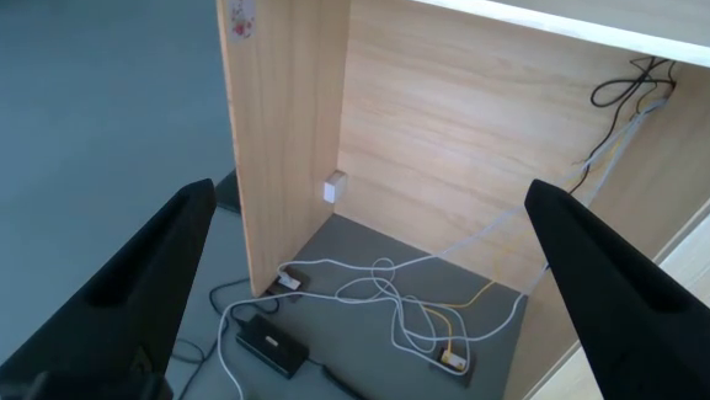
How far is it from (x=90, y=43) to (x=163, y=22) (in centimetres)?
46.3

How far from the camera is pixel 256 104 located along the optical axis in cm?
84.4

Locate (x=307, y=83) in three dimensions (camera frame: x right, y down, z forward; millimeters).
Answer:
(-119, -289, 1000)

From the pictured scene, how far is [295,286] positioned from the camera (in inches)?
50.35

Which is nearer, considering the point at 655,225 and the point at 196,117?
the point at 655,225

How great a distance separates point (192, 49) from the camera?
7.829 ft

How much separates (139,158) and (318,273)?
0.98 meters

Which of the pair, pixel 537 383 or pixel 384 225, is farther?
pixel 384 225

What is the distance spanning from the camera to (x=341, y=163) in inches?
54.04

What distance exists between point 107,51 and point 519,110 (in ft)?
7.74

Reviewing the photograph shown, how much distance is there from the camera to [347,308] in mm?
1257

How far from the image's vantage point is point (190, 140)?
1810 millimetres

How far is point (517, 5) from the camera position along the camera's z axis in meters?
0.46

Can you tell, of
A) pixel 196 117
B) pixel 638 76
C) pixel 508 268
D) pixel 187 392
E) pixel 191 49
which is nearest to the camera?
pixel 638 76

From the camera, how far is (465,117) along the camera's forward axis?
3.609 ft

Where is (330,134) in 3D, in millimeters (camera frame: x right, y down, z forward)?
(-75, -198, 1233)

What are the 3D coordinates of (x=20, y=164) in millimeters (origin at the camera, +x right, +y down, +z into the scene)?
(-1379, -148, 1611)

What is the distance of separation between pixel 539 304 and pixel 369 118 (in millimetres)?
727

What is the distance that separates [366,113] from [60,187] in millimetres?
1246

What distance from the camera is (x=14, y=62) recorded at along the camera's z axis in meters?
2.17

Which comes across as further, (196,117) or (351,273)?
(196,117)

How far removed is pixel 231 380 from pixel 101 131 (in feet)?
4.50

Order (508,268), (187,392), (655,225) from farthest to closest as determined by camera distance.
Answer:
1. (508,268)
2. (187,392)
3. (655,225)
